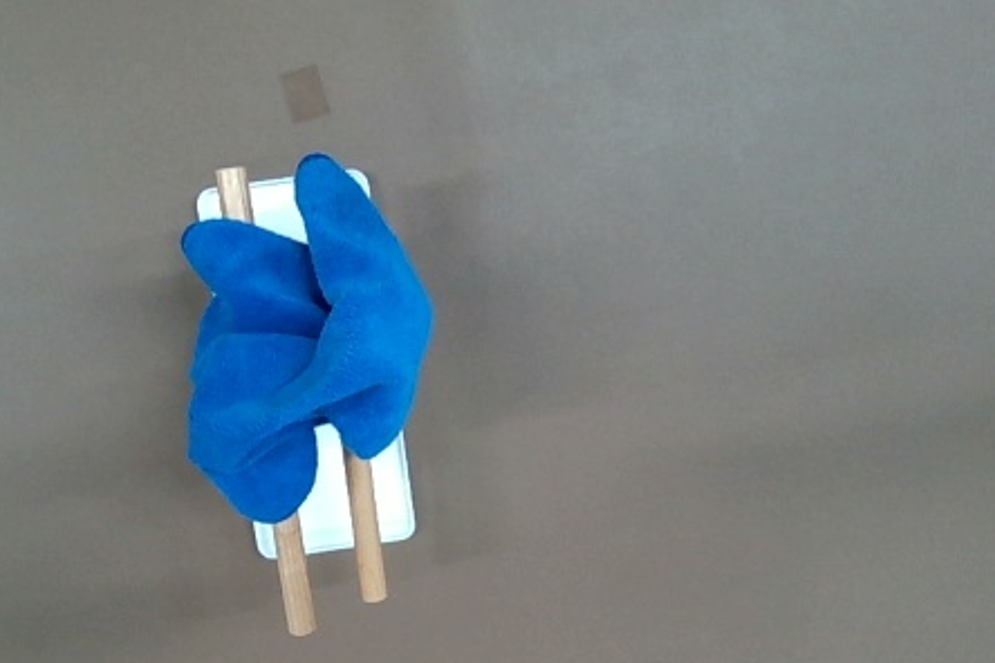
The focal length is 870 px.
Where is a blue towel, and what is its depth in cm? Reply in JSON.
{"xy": [328, 368], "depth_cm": 36.9}
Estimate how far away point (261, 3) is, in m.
0.510
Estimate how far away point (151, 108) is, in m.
0.519
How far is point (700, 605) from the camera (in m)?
0.617
